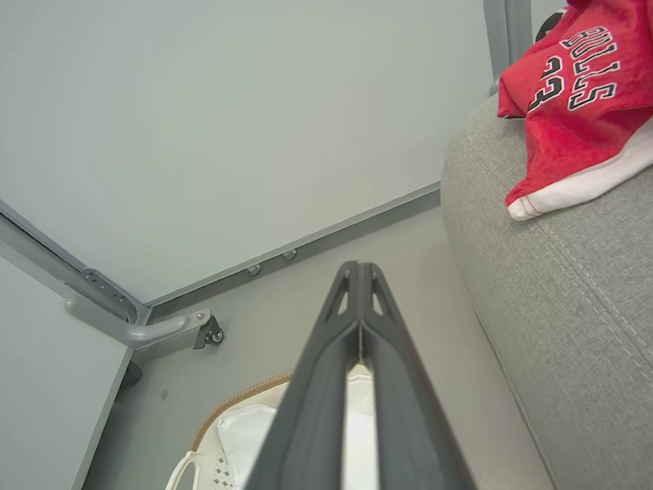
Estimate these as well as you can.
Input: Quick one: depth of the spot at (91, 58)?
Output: 51.9 cm
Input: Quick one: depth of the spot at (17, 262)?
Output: 62.6 cm
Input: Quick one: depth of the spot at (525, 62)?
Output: 24.2 cm
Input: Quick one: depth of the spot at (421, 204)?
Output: 78.0 cm
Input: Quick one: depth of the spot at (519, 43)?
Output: 53.3 cm
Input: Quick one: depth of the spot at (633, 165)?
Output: 18.4 cm
